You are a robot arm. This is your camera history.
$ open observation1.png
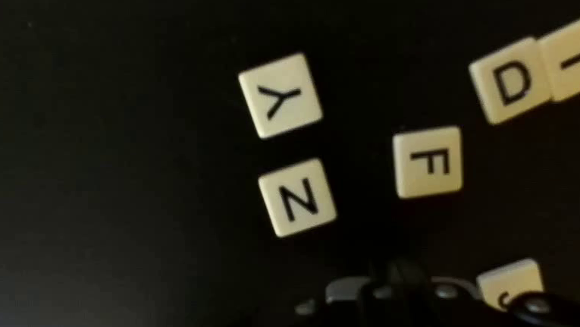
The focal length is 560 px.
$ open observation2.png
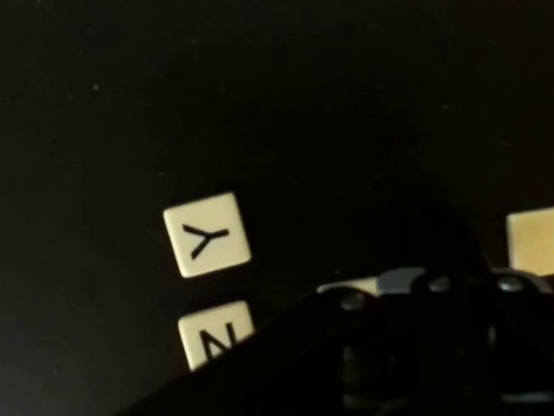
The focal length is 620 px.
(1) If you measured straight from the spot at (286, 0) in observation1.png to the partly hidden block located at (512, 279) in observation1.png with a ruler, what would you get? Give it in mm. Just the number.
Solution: 111
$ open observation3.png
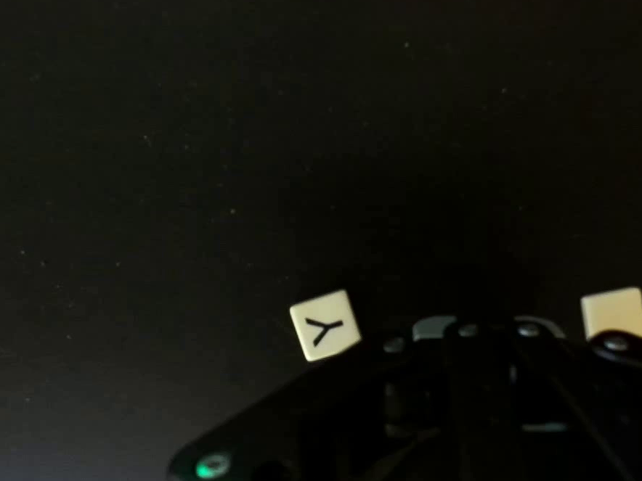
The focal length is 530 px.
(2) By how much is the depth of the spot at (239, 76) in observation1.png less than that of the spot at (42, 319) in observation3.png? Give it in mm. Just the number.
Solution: 24
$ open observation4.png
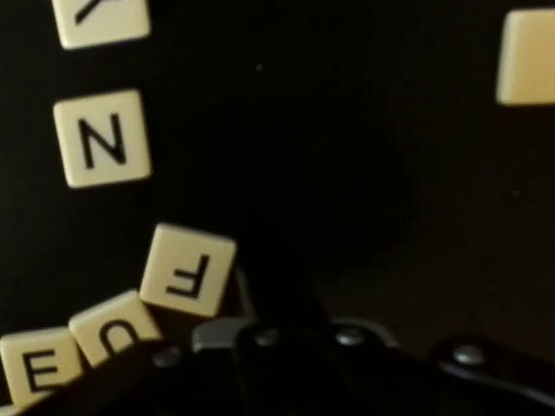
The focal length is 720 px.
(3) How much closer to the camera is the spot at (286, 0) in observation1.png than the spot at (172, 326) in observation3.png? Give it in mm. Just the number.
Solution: 24
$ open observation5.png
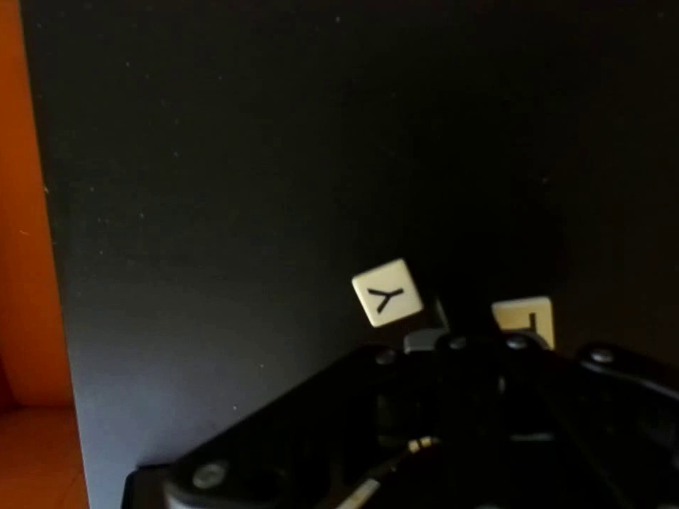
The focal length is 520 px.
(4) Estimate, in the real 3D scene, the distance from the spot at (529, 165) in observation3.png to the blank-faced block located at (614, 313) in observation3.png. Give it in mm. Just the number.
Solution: 57
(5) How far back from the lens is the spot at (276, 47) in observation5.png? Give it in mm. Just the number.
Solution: 157
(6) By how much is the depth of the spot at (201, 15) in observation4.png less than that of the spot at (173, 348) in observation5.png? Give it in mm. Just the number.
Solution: 42
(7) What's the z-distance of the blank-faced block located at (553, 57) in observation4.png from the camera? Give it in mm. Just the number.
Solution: 164
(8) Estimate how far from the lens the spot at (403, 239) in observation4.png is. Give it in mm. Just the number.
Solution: 175
